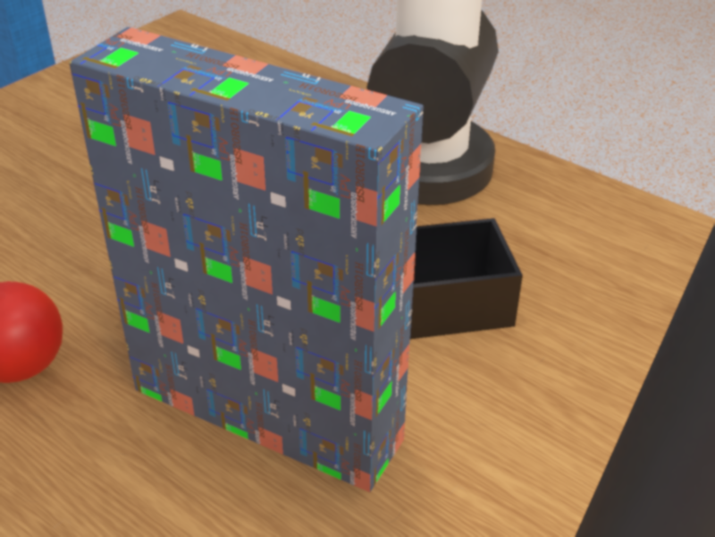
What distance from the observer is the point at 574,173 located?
1.015 meters

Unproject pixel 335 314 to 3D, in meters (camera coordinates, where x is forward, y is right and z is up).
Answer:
(0.596, -0.014, -0.029)

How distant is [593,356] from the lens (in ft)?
2.625

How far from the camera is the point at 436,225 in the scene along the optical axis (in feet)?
2.768

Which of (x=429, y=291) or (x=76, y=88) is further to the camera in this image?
(x=429, y=291)

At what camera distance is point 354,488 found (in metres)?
0.693

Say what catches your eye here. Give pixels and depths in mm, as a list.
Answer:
- box (258, 243): 593 mm

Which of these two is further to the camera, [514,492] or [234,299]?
[514,492]

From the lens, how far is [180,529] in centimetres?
66.5

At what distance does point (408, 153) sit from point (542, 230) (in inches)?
16.46

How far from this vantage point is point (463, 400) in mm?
761

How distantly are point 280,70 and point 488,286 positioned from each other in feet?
0.983

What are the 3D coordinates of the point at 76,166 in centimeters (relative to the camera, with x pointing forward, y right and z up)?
(101.7, -30.1, 10.8)

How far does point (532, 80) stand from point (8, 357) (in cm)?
217.3

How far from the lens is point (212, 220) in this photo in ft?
1.975

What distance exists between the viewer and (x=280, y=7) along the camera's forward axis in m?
3.041

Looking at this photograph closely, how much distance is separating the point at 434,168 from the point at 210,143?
42.7 centimetres

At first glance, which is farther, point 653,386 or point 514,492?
point 514,492
